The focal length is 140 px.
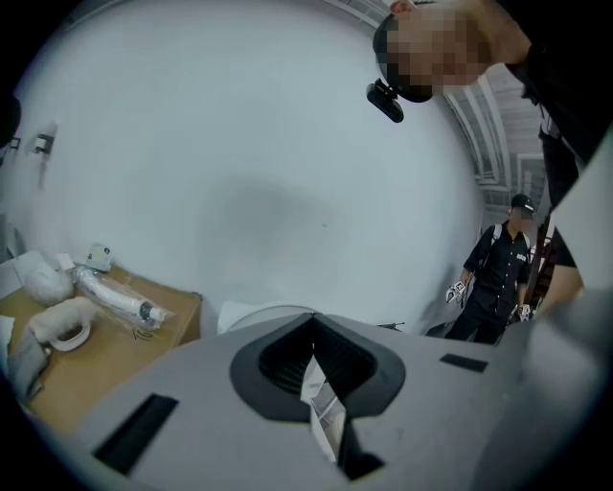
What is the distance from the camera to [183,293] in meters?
0.41

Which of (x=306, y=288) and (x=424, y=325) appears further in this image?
(x=424, y=325)

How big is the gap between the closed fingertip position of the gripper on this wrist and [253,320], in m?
0.27

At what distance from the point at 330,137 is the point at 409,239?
723 millimetres

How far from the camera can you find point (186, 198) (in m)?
0.39

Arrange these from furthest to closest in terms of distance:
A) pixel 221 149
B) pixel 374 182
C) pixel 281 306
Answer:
pixel 374 182
pixel 221 149
pixel 281 306

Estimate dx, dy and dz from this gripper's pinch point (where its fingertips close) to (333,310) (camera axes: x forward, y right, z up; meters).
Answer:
(0.575, 0.118, -0.283)

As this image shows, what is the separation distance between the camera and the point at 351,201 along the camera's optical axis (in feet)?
1.96

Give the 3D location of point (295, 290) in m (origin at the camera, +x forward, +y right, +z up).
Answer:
(0.588, -0.055, -0.195)

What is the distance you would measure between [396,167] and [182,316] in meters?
1.10

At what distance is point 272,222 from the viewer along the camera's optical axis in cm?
50.3

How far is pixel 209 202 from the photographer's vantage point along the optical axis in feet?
1.37

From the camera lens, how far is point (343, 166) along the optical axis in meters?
0.55

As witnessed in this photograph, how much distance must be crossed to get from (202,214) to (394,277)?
1.01m

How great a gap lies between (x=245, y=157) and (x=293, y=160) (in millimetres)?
168

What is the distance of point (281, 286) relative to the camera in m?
0.56

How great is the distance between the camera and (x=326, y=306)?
26.04 inches

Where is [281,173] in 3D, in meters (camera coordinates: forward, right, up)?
(0.478, -0.097, 0.249)

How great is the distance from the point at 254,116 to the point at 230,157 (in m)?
0.18

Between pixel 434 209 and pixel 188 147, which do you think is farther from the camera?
pixel 434 209

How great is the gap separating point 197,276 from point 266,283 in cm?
26.0

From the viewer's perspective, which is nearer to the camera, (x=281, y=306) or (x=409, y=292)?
(x=281, y=306)

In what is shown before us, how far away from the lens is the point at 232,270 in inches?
19.15

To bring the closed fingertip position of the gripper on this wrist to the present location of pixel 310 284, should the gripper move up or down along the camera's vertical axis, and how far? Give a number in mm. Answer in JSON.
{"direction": "down", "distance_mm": 122}

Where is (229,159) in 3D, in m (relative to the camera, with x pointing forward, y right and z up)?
(0.410, -0.265, 0.280)

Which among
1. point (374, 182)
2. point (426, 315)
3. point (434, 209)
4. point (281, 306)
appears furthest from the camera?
point (426, 315)

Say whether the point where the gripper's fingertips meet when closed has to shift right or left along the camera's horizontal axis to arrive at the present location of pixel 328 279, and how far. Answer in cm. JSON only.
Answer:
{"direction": "right", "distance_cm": 7.9}
